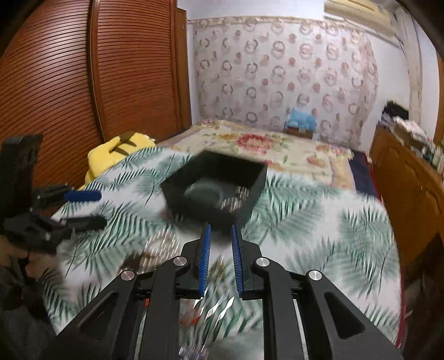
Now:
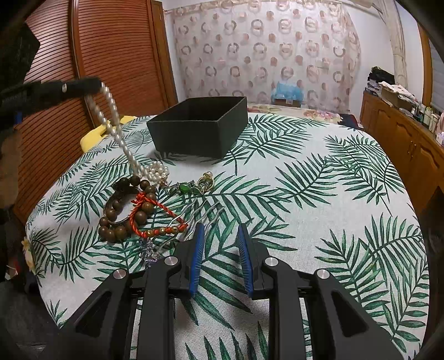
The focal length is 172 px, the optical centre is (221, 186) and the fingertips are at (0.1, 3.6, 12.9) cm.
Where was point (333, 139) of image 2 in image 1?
[345, 216]
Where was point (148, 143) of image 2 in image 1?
[159, 195]
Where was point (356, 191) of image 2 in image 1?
[351, 286]
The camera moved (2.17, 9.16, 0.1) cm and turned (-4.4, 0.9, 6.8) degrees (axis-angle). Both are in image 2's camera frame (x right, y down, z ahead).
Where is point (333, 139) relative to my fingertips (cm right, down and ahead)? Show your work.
In image 1: (345, 216)
Lens distortion: too large to triangulate
Depth ~ 24.8 cm
Right of the camera ~ 19.9 cm
Down from the camera ~ -8.5 cm
From the fingertips = (right, down, depth) - fingertips = (19.9, -8.5, 24.8) - (0.1, 3.6, 12.9) = (19.8, -12.1, 11.9) cm
If I closed now, would that point be between the fingertips? no
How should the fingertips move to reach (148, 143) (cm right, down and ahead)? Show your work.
In image 1: (159, 195)
Lens distortion: too large to triangulate
Depth ~ 30.9 cm
Right of the camera ~ -14.3 cm
Down from the camera ~ -8.5 cm
From the fingertips = (right, down, depth) - fingertips = (-14.3, -8.5, 30.9) - (0.1, 3.6, 12.9) = (-14.4, -12.1, 18.0) cm
If I closed now, would that point be between the fingertips? no
